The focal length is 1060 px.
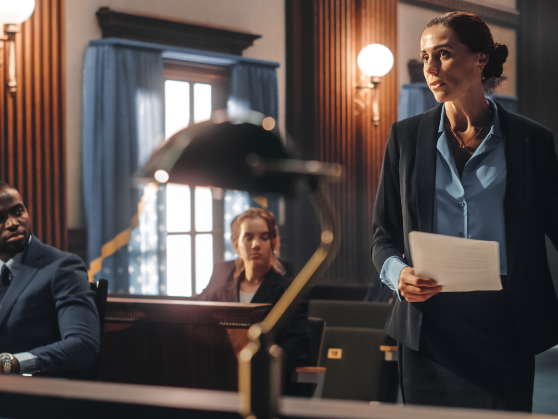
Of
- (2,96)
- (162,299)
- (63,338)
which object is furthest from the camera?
(2,96)

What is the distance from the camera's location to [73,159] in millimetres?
7203

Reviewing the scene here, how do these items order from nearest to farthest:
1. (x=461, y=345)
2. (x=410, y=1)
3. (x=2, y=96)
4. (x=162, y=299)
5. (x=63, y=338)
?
(x=461, y=345)
(x=63, y=338)
(x=162, y=299)
(x=2, y=96)
(x=410, y=1)

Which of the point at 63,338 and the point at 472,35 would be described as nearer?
the point at 472,35

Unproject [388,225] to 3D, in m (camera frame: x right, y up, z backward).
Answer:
(0.24, -0.03, -2.31)

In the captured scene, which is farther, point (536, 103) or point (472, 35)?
point (536, 103)

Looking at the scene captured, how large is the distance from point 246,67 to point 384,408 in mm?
7010

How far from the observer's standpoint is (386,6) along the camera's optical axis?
371 inches

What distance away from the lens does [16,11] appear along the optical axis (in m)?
6.11

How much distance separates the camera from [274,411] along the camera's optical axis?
3.44 ft

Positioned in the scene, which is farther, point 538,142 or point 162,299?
point 162,299

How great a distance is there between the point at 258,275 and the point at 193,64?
338 cm

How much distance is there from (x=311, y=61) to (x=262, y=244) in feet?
14.0

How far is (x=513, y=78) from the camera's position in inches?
444

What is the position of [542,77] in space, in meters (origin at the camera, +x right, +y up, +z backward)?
(2.79, 1.40, -11.06)

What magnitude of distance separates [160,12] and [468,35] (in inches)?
229

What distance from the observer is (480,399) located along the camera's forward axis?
2.09 m

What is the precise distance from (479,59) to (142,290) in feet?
17.6

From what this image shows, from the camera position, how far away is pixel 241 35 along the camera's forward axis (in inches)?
323

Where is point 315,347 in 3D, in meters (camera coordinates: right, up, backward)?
(0.16, -0.59, -4.54)

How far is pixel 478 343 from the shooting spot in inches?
82.5

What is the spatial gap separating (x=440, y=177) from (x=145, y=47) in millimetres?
5370

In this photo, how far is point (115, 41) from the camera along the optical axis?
7138 millimetres
